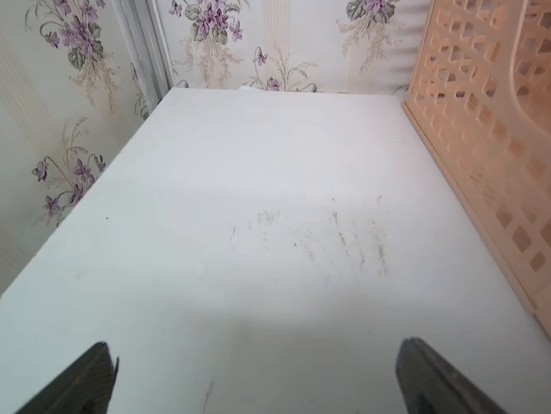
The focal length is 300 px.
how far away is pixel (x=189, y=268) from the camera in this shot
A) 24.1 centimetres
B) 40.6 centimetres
A
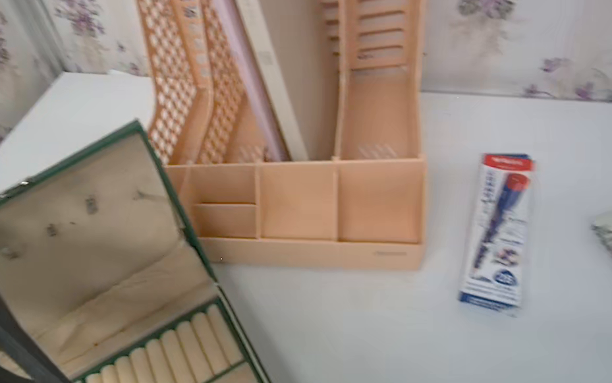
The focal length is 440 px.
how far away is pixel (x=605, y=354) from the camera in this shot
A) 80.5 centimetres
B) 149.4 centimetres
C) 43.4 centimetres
C
